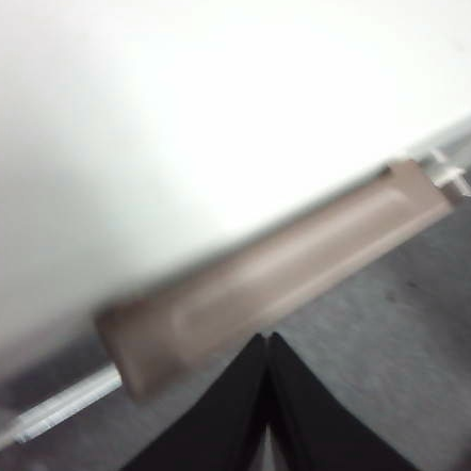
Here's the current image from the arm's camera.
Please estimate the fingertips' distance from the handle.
0.043 m away.
